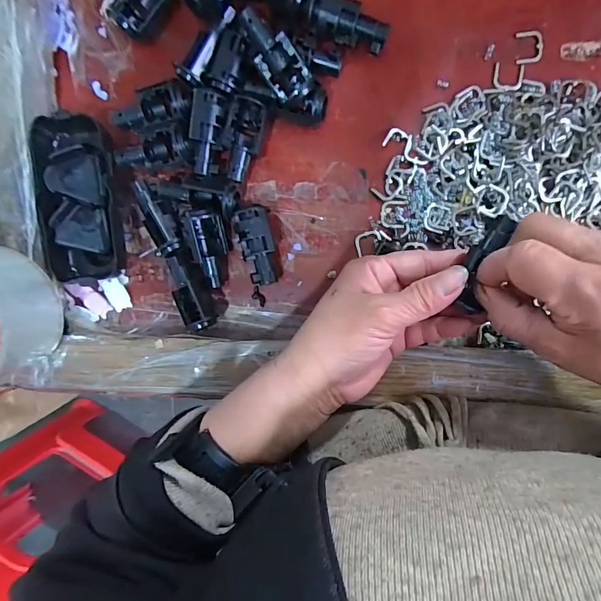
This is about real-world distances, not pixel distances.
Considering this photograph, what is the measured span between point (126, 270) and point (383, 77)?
228 millimetres

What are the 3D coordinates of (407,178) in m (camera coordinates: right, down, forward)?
(0.075, -0.082, 0.276)

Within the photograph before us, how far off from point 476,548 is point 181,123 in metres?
0.290

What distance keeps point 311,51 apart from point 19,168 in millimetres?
210

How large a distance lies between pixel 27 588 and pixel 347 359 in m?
0.208

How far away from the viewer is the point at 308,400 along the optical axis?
21.1cm

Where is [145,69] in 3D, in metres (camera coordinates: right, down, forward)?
(-0.110, -0.165, 0.315)

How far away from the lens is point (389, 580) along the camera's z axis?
0.110 m

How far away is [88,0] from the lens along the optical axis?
12.39 inches

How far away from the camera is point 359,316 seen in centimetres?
20.0

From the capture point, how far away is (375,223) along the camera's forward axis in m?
0.281

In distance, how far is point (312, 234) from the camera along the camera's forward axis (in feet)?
0.950

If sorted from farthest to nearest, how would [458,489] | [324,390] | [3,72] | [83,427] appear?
[83,427]
[3,72]
[324,390]
[458,489]

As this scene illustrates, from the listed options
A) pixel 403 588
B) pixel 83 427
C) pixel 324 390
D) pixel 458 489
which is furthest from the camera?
pixel 83 427

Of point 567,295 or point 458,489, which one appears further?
point 567,295

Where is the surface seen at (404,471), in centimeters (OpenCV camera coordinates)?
(4.4, 7.3, 15.8)

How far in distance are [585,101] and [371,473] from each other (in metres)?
0.270

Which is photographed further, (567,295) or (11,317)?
(11,317)

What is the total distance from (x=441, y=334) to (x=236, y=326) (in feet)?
0.496

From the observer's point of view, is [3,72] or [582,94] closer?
[582,94]

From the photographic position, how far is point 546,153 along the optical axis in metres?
0.256

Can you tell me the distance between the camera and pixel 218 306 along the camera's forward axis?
11.63 inches

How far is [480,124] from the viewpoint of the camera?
0.866 feet
